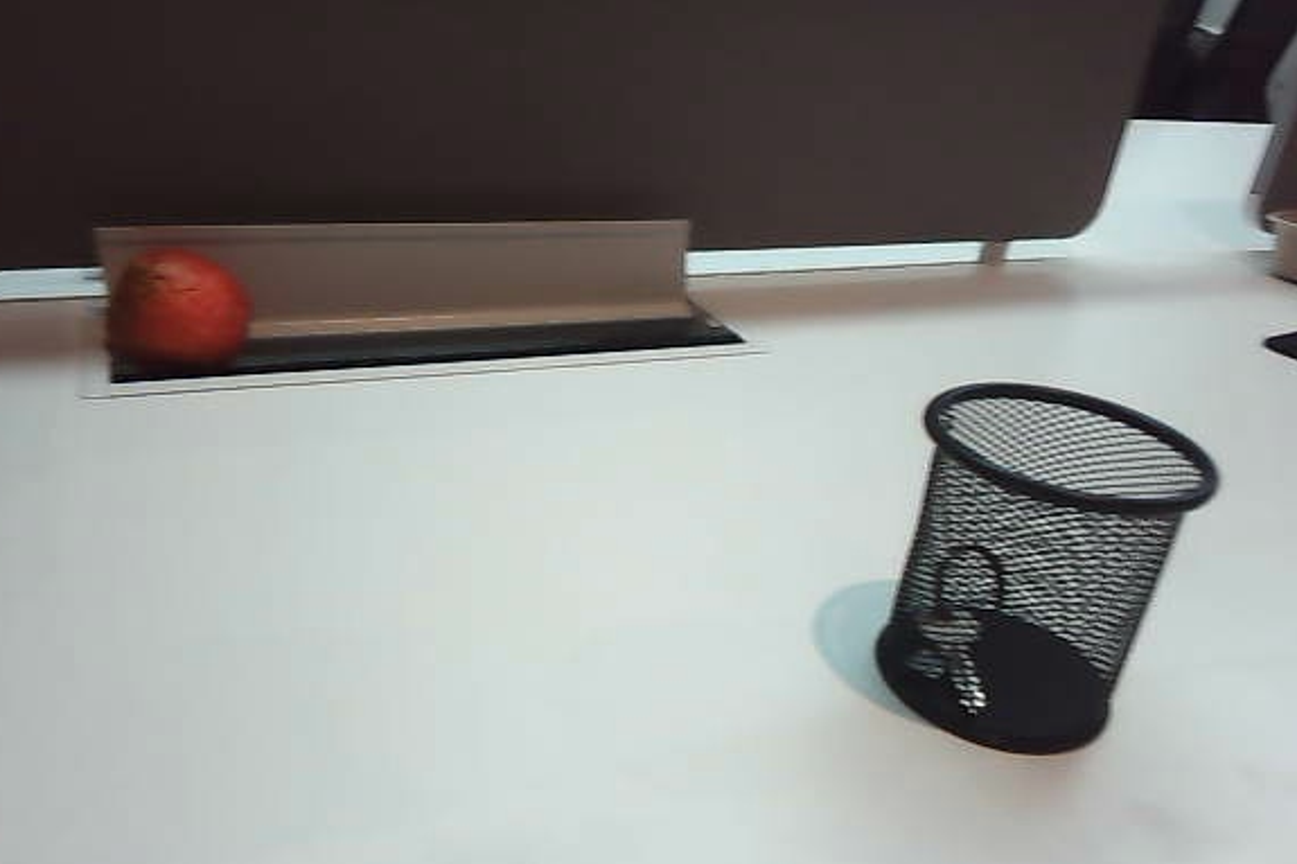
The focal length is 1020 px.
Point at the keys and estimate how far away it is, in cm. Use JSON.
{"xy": [957, 641], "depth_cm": 34.3}
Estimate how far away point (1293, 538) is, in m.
0.498
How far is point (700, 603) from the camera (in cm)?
40.5
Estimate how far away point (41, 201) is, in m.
0.587
